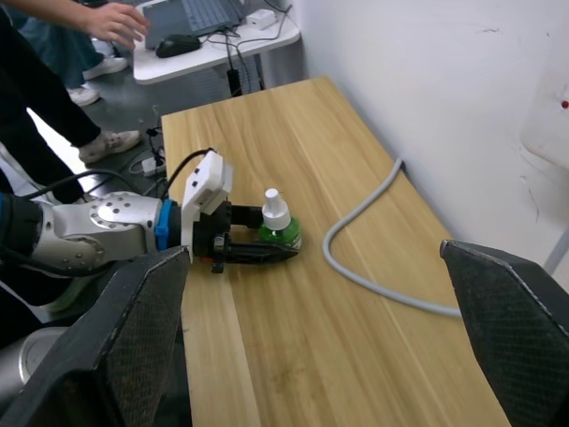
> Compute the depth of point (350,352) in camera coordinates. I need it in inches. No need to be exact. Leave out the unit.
13
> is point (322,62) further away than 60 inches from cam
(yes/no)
no
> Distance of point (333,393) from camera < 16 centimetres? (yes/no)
no
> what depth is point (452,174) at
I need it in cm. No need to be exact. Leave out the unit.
40
